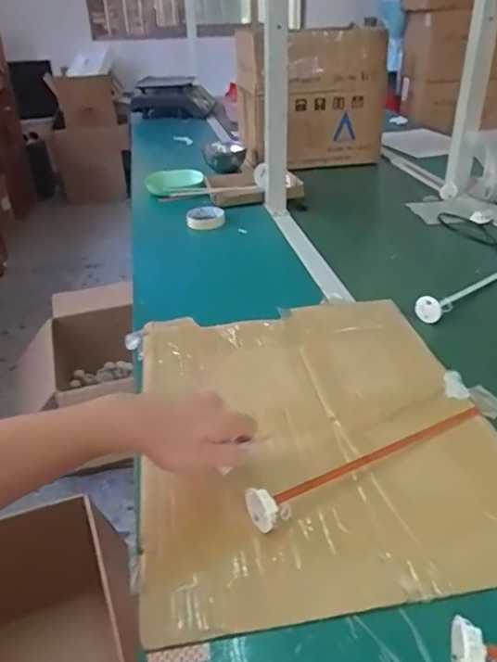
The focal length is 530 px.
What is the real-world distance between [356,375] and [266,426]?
15.5 cm

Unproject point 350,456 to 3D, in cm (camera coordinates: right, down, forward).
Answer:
(10.2, 12.6, 52.9)

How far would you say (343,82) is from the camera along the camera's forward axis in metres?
1.505

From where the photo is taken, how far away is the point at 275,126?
3.721 ft

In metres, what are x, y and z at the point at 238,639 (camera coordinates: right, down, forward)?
(-0.007, 0.228, 0.391)

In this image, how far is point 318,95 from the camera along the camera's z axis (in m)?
1.502

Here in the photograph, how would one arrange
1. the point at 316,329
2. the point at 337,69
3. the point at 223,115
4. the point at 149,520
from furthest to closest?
the point at 223,115
the point at 337,69
the point at 316,329
the point at 149,520

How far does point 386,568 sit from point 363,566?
18mm

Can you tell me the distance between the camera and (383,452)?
53.7 cm

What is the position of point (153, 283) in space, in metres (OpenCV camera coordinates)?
(-0.203, -0.102, 1.126)

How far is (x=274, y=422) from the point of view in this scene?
0.568m

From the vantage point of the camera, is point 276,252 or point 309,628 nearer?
point 309,628

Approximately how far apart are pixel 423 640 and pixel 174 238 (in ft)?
2.976

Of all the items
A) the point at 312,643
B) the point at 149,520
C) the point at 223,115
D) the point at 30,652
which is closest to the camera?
the point at 312,643

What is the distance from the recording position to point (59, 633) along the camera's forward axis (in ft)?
3.621

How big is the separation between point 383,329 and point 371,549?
34.4cm

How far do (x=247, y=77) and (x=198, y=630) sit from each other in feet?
4.941

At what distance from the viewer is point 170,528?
48.3 centimetres

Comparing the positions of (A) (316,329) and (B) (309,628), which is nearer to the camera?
(B) (309,628)

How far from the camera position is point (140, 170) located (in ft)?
5.949

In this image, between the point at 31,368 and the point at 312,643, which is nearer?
the point at 312,643

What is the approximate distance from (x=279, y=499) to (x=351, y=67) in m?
1.387

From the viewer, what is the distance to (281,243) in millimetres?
1126
